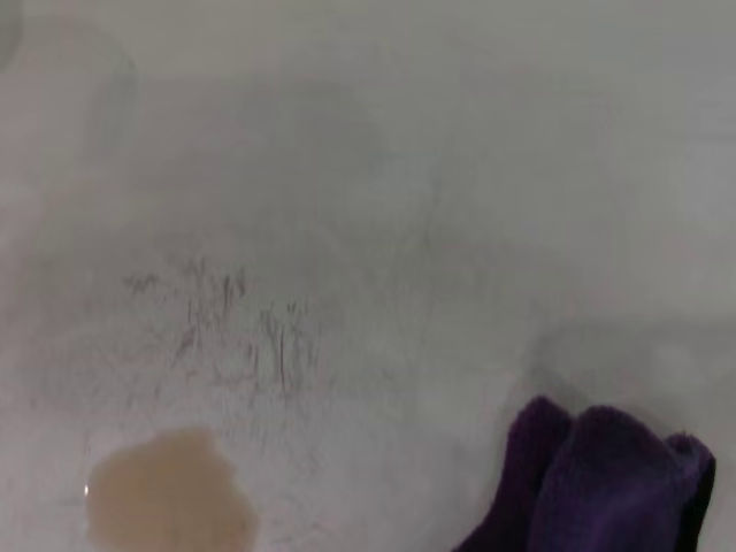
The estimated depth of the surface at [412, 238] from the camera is twenty-six centimetres.
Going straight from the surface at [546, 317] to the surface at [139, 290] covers fourteen centimetres.
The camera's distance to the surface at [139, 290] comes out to twenty-five centimetres.
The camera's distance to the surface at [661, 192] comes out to twenty-six centimetres.
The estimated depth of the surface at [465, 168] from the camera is twenty-seven centimetres.
